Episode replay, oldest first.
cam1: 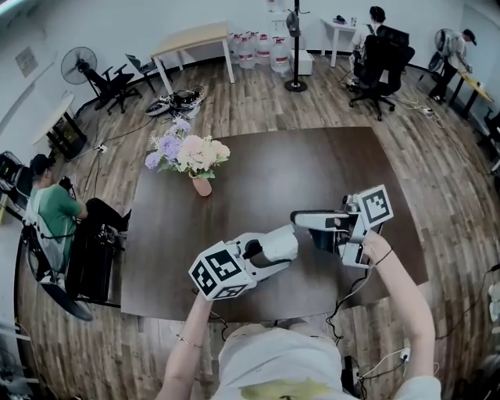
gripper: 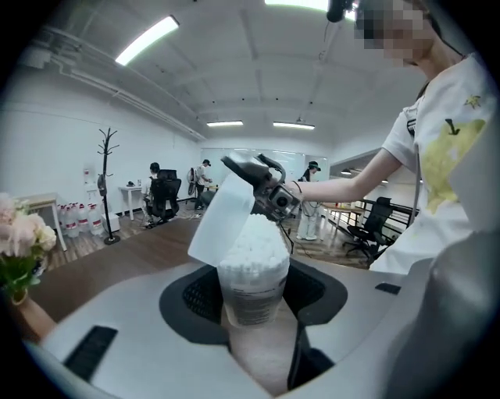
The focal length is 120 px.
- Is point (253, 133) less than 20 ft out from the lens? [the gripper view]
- yes
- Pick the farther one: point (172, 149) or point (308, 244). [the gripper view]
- point (172, 149)
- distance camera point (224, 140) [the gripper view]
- about 14.3 ft
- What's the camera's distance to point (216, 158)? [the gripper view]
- about 14.6 ft
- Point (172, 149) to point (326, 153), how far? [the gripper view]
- about 17.8 ft
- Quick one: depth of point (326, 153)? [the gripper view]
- about 12.7 ft
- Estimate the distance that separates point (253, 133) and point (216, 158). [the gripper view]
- about 5.6 ft
